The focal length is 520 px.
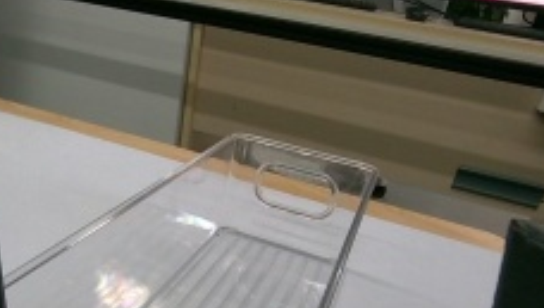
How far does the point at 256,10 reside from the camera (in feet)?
4.819

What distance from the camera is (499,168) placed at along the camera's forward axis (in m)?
1.432

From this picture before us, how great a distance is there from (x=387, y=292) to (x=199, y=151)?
1380 millimetres

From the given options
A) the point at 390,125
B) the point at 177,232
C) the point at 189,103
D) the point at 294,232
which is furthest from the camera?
the point at 189,103

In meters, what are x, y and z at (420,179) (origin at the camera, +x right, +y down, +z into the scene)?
(0.404, 0.076, 1.495)

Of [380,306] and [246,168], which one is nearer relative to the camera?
[380,306]

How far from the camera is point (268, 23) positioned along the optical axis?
1.180 m

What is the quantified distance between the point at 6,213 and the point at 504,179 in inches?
53.05

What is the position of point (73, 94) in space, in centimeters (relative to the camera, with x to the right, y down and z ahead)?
(-66.8, -20.2, 169.0)

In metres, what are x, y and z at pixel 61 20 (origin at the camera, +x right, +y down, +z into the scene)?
(-0.681, -0.432, 1.637)

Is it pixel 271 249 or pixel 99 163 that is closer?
pixel 271 249

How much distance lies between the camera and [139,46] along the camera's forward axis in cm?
159.2

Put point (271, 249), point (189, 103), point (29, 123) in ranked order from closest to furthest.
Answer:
point (271, 249) → point (29, 123) → point (189, 103)

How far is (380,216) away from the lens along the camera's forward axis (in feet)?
1.657

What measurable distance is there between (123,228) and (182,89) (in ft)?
4.610

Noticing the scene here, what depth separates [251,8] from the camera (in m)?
1.471

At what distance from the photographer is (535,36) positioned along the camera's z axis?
1522mm

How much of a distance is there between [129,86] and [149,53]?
12.7cm

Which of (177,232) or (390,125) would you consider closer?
(177,232)

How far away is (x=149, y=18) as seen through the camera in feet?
5.126

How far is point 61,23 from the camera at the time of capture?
1638mm

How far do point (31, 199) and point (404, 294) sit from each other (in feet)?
0.886

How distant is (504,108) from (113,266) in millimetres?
1341
